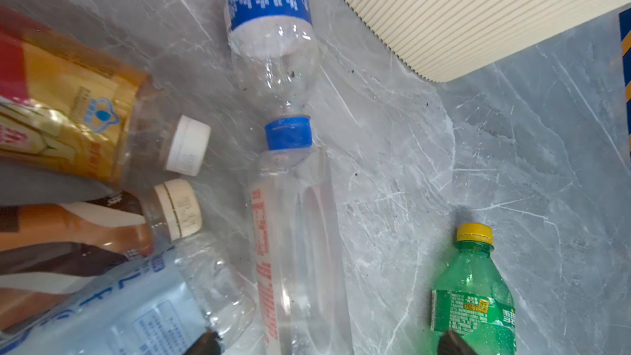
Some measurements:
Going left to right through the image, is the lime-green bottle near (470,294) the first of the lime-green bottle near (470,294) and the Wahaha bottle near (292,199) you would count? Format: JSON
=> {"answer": "no"}
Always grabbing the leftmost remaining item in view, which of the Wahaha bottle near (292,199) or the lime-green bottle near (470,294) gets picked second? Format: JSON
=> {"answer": "the lime-green bottle"}
